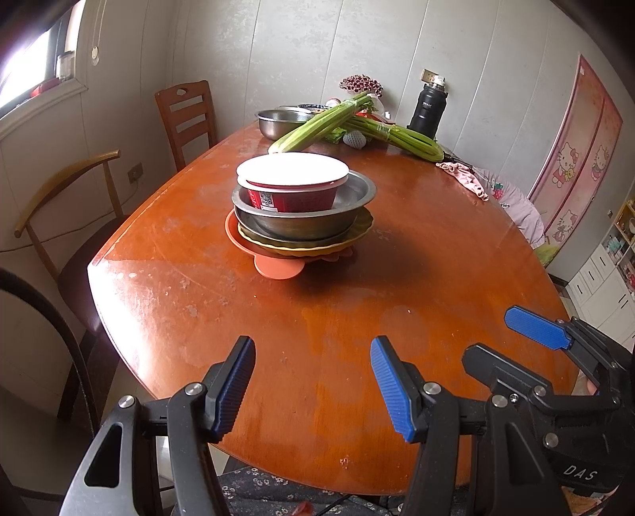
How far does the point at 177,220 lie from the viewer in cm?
28.6

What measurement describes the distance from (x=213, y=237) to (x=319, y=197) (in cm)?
14.9

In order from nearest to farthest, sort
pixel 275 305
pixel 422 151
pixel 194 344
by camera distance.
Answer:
pixel 194 344
pixel 275 305
pixel 422 151

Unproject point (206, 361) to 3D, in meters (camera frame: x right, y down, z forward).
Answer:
(-0.089, 0.068, 0.177)

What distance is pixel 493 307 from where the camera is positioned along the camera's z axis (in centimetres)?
27.1

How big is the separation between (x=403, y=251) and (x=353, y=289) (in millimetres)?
109

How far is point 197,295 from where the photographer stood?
0.710 ft

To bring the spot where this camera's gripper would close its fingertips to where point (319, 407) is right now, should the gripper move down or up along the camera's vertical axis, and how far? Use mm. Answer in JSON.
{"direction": "down", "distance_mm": 65}

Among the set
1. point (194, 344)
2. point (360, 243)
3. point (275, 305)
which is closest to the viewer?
point (194, 344)

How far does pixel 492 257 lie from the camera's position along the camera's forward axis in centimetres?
35.7

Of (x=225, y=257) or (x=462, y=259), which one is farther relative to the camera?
(x=462, y=259)

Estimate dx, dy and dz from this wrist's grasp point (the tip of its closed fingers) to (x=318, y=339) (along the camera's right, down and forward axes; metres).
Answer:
(0.003, 0.019, 0.078)

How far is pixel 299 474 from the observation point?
0.130m

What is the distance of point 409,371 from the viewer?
3.34 inches

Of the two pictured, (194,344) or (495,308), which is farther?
(495,308)

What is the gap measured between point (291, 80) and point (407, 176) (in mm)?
887

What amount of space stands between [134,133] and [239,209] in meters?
1.146

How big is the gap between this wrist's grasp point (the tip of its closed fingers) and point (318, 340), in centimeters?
8.0

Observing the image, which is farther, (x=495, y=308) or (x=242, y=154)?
(x=242, y=154)

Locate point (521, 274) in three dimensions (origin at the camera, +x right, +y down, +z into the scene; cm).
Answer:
(40.1, -0.5, 34.7)

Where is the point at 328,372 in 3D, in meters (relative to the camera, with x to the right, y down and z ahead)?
(0.011, 0.078, 0.189)

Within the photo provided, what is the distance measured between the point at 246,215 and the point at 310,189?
0.068 metres

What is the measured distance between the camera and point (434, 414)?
60mm

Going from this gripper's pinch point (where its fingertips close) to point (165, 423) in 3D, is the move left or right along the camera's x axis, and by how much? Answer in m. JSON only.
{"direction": "left", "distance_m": 0.051}

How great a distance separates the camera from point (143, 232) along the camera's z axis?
0.860 feet

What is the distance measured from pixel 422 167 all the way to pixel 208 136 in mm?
1100

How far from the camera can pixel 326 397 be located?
0.572 ft
